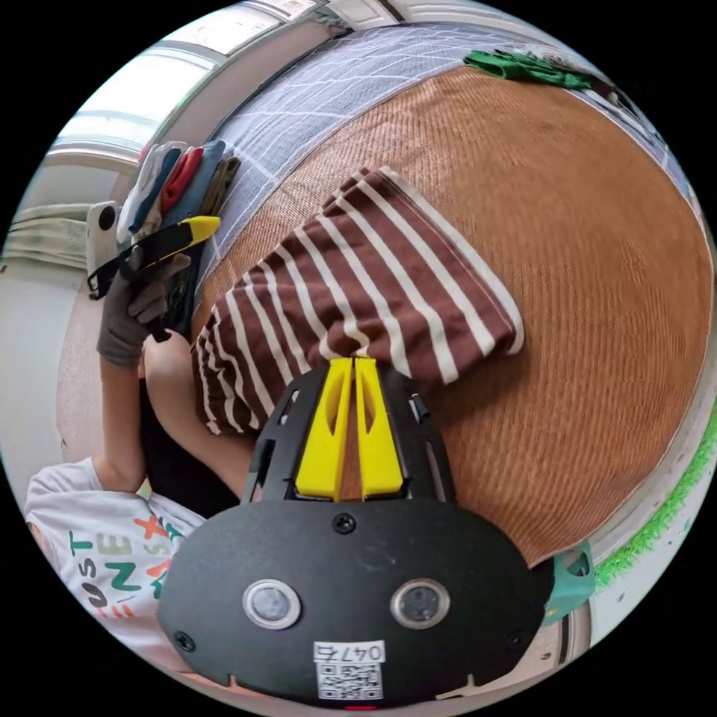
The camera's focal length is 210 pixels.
Camera-wise, the surface at (211, 255) or the surface at (505, 391), which is closer?
Answer: Pretty sure it's the surface at (505, 391).
Estimate the camera's range to the surface at (524, 228). (in centimetres)
Answer: Looks like 11.1 cm.
How far is the surface at (191, 337) from me, looking through this camera? (in centimetres)
Answer: 36.3 cm.
Is the separation between the surface at (512, 362) and the camera under 30 cm?
Answer: Yep.
Quick check: how far is the surface at (438, 220) from the surface at (191, 337)? (in centimetres)
Answer: Just about 48.6 cm.
The surface at (438, 220) — depth? (in centimetres)
Answer: I'd say 13.8 cm.
Calculate the distance from the surface at (505, 391) to the surface at (512, 362). (in centimetres)
Answer: The distance is about 2.1 cm.
